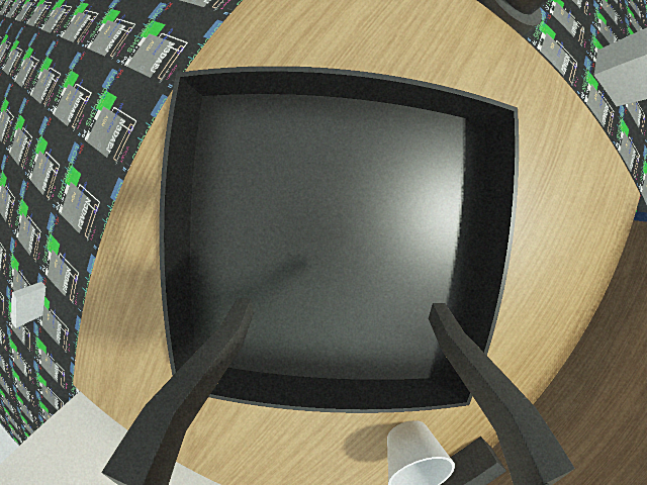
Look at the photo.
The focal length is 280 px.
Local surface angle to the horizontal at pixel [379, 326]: 0°
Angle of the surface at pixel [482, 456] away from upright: 0°
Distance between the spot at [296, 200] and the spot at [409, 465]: 30.2 centimeters
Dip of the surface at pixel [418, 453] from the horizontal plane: 81°
